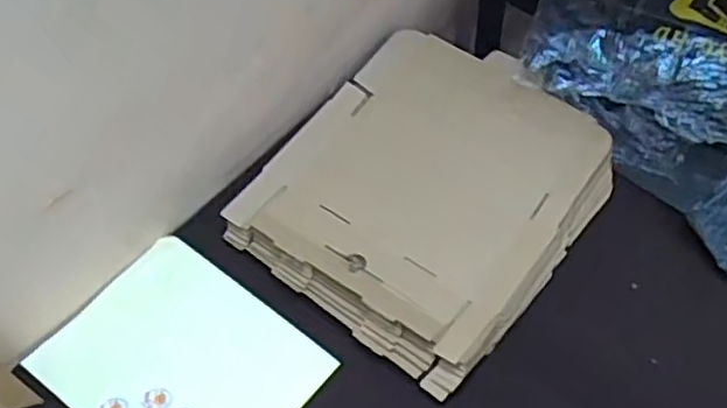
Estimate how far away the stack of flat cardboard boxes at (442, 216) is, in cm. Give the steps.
Edge pixels: (506, 65), (323, 308)
Real span ≈ 28.3 cm
Apparent span = sqrt((506 - 323)^2 + (308 - 65)^2) = 304 px
Focal length ≈ 730 px
Depth = focal length * real span / apparent span = 730 * 28.3 / 304 = 68.0 cm
